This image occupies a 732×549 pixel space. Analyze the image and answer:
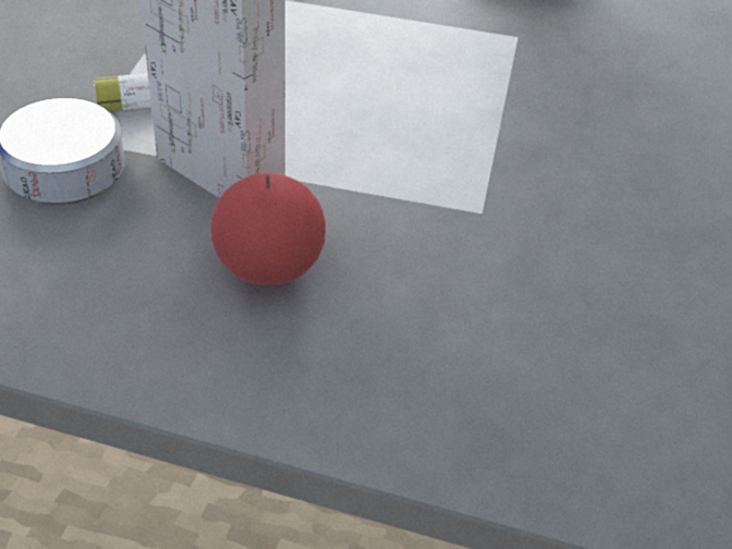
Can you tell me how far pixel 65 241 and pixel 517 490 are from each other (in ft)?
1.12

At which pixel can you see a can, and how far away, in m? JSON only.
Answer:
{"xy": [60, 151], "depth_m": 0.700}

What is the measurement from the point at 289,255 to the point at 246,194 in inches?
1.80

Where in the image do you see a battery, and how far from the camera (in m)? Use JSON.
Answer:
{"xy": [123, 92], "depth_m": 0.781}

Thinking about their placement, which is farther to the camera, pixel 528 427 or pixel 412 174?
pixel 412 174

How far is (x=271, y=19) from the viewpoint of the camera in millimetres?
629

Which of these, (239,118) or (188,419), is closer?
(188,419)

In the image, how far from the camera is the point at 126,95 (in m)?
0.78

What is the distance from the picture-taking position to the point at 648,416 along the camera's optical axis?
0.60 meters

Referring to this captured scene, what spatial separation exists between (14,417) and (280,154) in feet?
0.80

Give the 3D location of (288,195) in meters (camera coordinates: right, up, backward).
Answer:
(-0.048, 0.049, -0.631)

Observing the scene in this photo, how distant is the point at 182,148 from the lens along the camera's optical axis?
726 mm

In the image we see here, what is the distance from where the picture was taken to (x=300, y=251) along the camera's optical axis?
24.83 inches

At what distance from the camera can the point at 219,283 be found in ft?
2.19

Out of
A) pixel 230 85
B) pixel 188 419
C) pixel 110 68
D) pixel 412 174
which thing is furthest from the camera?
pixel 110 68

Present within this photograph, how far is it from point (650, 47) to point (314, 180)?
36.2cm

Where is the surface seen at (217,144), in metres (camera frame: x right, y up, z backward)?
(-0.100, 0.088, -0.694)

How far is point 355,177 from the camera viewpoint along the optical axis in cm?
75.4

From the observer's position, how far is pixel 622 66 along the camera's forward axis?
2.910 ft
